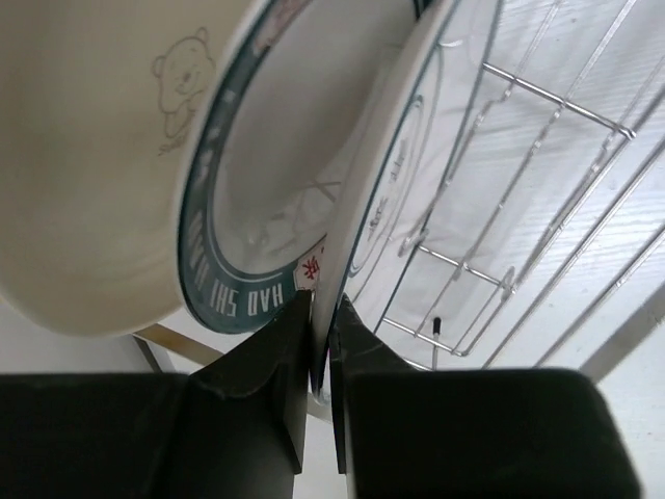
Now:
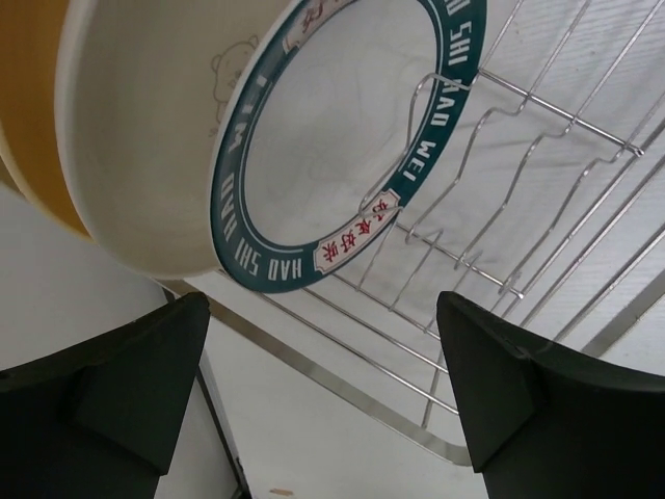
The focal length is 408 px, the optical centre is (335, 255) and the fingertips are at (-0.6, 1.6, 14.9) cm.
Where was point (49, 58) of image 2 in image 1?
out of view
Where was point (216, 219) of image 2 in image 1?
[186, 271]
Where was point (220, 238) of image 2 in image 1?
[191, 289]
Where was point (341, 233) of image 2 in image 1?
[320, 246]
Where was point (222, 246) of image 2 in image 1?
[194, 297]
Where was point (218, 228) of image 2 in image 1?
[189, 279]
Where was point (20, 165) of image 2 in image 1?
out of view
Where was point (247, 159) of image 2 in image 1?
[215, 189]
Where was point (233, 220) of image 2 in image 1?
[204, 264]
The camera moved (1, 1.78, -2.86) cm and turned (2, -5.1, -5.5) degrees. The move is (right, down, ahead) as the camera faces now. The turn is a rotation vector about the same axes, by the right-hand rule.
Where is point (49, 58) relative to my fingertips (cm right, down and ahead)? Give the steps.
Same point in image 1: out of view, so can't triangulate
Estimated depth ≈ 13.7 cm
Right of the camera = (x - centre x) · depth / focal length = (49 - 335) · 13.7 / 408 = -9.6 cm
Down from the camera = (y - centre y) · depth / focal length = (58 - 255) · 13.7 / 408 = -6.6 cm
From the fingertips = (right, down, depth) - fingertips = (-9.6, -6.6, 13.7) - (-0.6, 1.6, 14.9) = (-9.0, -8.2, -1.2) cm
Is that point where the fingertips would close? no
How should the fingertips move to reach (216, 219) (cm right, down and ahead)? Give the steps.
Same point in image 1: (186, 271)
Lens distortion: small
Corrected for the turn = (186, 271) rotated by (-2, 5.1, 5.5) degrees = (224, 272)
Disparity in y = 272 - 219 = 53 px
Pixels from centre = 272 - 255 = 17 px
Depth = (focal length · move down - pixels from centre · move ahead) / disparity = (408 · 1.78 - 17 · (-2.86)) / 53 = (726.24 - (-48.62)) / 53 = 774.86 / 53 = 14.6 cm
Right of the camera = (x - centre x) · depth / focal length = (216 - 335) · 14.6 / 408 = -4.3 cm
Down from the camera = (y - centre y) · depth / focal length = (219 - 255) · 14.6 / 408 = -1.3 cm
From the fingertips = (right, down, depth) - fingertips = (-4.3, -1.3, 14.6) - (-0.6, 1.6, 14.9) = (-3.7, -2.9, -0.3) cm
Is that point where the fingertips would close? no
